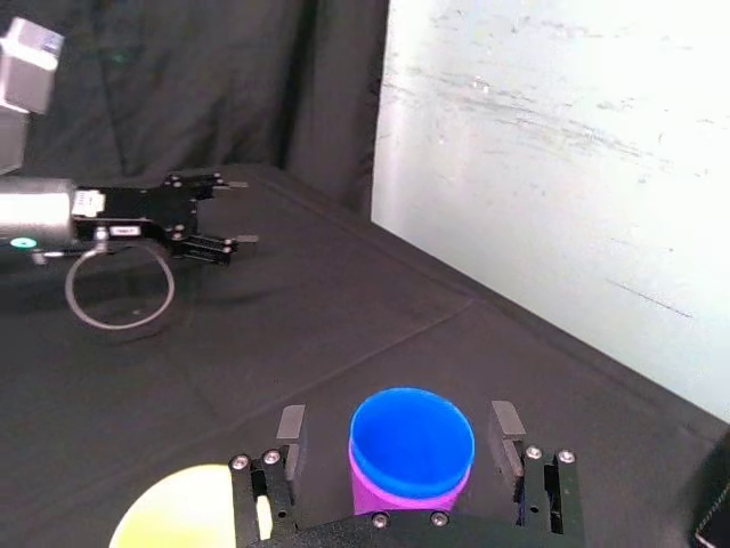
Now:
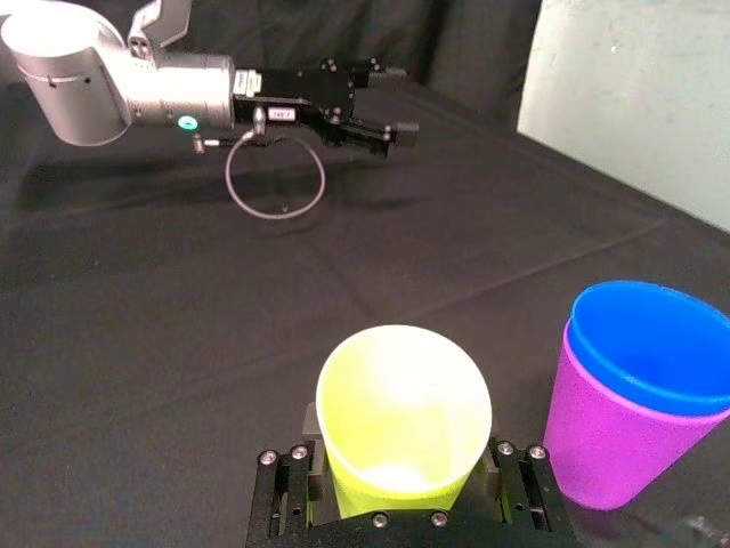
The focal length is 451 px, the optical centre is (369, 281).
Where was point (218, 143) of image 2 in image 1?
[61, 254]
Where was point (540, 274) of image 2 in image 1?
[370, 360]
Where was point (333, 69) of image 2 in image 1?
[177, 185]
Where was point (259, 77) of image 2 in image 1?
[101, 196]
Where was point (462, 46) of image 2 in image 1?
[316, 135]
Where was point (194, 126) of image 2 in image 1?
[31, 244]
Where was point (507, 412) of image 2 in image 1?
[331, 499]
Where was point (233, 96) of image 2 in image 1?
[72, 217]
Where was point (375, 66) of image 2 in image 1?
[219, 180]
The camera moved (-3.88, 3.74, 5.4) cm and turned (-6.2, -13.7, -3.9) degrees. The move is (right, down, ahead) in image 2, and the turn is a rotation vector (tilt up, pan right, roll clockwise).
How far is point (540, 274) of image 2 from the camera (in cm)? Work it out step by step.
Match in image 1: (370, 360)
Lens distortion: small
Without the rotation = (370, 360) rotated by (6.2, 13.7, 3.9) degrees = (475, 315)
Disparity in x = 475 − 540 = -65 px
Pixels from centre = 475 − 369 = 106 px
Depth = (focal length × move right − pixels from centre × move ahead) ÷ disparity = (451 × (-3.88) − 106 × 5.4) ÷ (-65) = (-1749.88 − 572.4) ÷ (-65) = -2322.28 ÷ (-65) = 35.7 cm
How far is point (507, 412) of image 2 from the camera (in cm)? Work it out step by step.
Match in image 1: (331, 499)
Lens distortion: small
Without the rotation = (331, 499) rotated by (6.2, 13.7, 3.9) degrees = (426, 443)
Disparity in x = 426 − 507 = -81 px
Pixels from centre = 426 − 369 = 57 px
Depth = (focal length × move right − pixels from centre × move ahead) ÷ disparity = (451 × (-3.88) − 57 × 5.4) ÷ (-81) = (-1749.88 − 307.8) ÷ (-81) = -2057.68 ÷ (-81) = 25.4 cm
